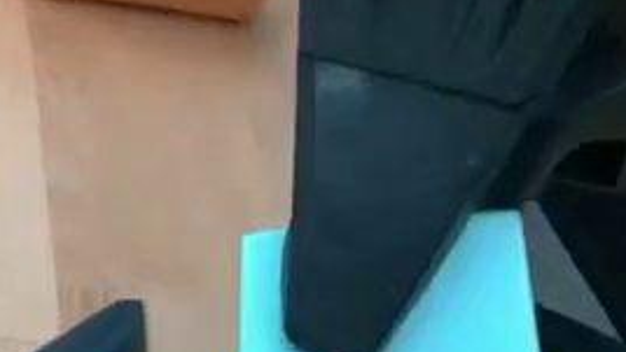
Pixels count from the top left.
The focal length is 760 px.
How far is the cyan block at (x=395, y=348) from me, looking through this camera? Close to 9.2 cm.
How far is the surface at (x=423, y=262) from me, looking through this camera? Close to 9.0 cm.
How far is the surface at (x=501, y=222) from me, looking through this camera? Close to 9.8 cm.
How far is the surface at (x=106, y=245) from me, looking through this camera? Close to 23.6 cm.
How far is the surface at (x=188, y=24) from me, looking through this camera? Close to 36.4 cm.
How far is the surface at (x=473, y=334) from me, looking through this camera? Close to 9.2 cm.
